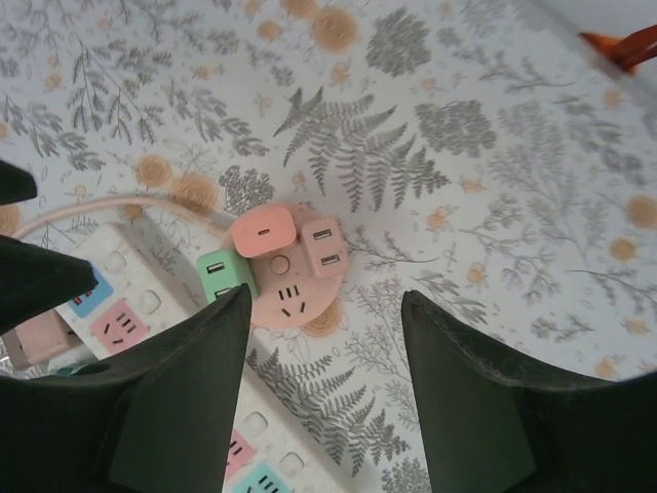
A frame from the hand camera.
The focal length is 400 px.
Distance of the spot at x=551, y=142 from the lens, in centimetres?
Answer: The camera is 35.9 centimetres from the spot at x=551, y=142.
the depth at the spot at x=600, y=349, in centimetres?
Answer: Maybe 34.9 centimetres.
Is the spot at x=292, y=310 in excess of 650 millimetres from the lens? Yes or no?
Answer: No
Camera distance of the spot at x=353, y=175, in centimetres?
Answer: Around 35.4 centimetres.
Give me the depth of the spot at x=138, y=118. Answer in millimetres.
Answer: That's 353 millimetres.
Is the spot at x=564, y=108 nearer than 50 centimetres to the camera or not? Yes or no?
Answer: Yes
